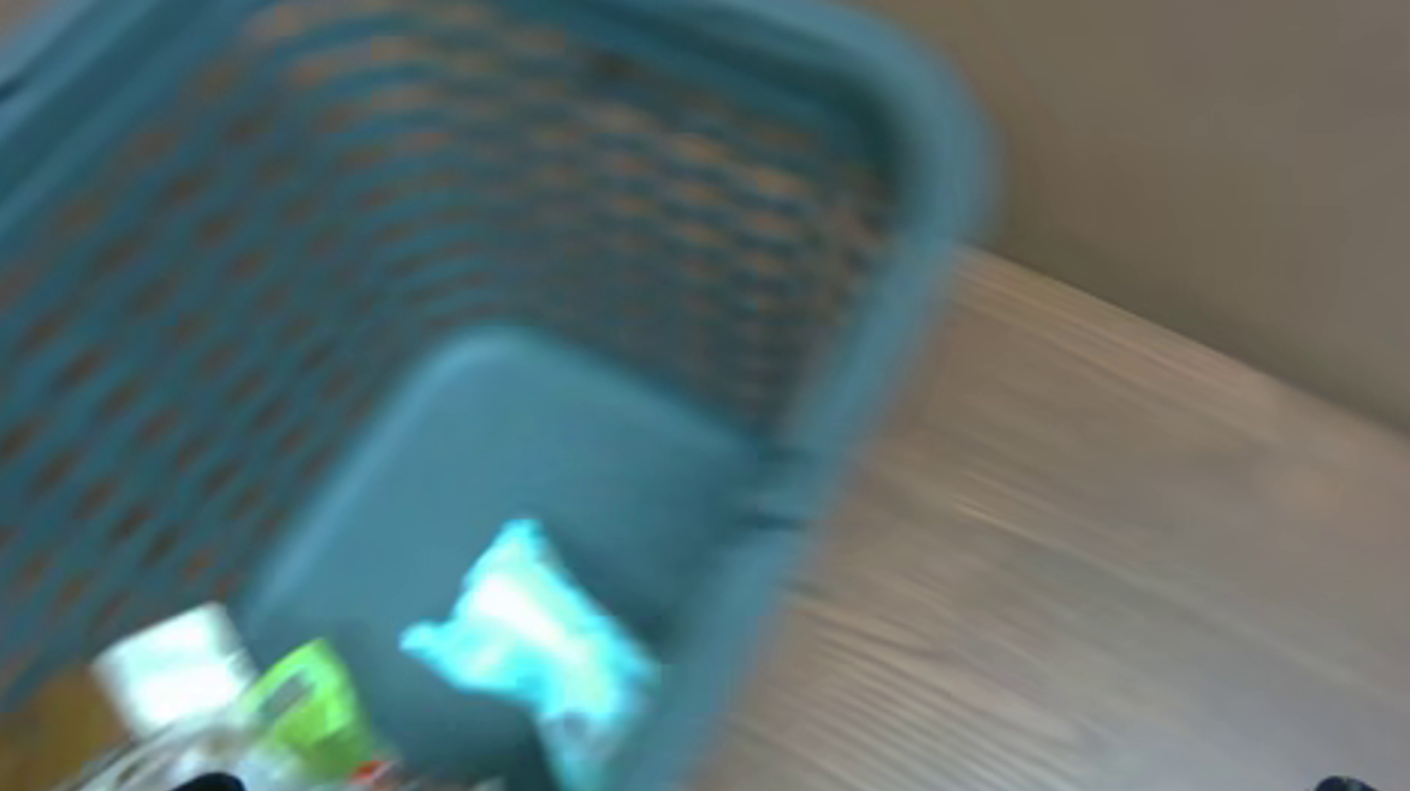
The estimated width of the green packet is 1.6 inches.
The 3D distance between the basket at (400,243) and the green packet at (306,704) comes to 8.8 inches.
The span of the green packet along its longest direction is 2.4 inches.
